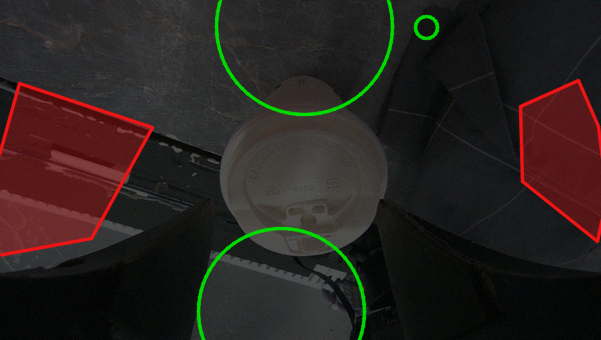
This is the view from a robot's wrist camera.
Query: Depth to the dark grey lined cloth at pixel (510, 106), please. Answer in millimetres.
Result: 202 millimetres
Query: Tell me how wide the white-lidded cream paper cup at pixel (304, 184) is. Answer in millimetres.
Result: 85 millimetres
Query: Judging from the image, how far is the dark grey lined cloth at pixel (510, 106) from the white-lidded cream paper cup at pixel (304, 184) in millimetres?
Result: 155 millimetres
